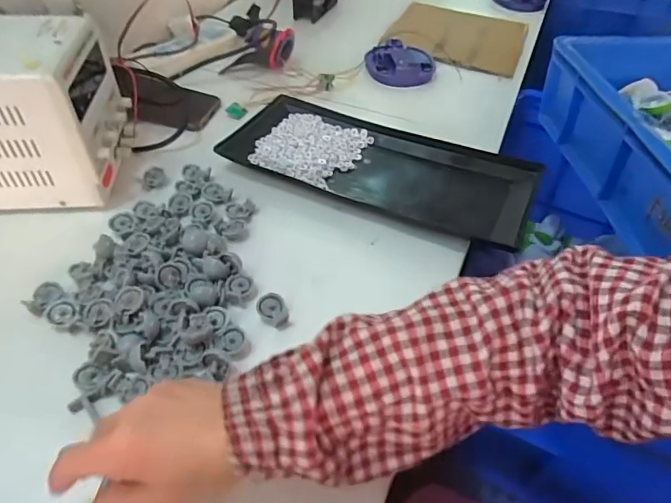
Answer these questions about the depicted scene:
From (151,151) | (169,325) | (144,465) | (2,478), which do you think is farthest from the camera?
(151,151)

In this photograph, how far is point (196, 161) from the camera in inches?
23.60

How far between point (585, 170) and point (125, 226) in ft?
1.988

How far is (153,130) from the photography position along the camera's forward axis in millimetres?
656

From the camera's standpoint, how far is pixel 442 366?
0.303m

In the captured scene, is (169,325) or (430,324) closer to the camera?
(430,324)

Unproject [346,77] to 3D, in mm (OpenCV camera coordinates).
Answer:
(17, -254, 747)

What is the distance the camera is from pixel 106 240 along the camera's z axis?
19.50 inches

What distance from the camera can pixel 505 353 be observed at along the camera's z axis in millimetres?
304

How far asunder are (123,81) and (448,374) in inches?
19.51

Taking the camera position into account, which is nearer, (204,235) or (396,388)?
(396,388)

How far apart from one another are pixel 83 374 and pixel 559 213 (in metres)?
0.762

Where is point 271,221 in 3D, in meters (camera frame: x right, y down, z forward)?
(-0.067, -0.032, 0.551)

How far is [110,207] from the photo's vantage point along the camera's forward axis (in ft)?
1.819

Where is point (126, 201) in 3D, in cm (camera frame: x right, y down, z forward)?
(-22.3, -5.4, 56.7)

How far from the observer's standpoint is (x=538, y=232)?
863 mm

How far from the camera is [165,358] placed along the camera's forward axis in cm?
42.1

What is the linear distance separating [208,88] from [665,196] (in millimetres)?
567

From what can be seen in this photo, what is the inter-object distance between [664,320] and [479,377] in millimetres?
103

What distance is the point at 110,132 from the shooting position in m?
0.540

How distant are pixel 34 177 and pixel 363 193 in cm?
32.8

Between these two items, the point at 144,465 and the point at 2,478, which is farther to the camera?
the point at 2,478

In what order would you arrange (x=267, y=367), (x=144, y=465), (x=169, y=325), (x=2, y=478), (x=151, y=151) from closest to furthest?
(x=144, y=465)
(x=267, y=367)
(x=2, y=478)
(x=169, y=325)
(x=151, y=151)
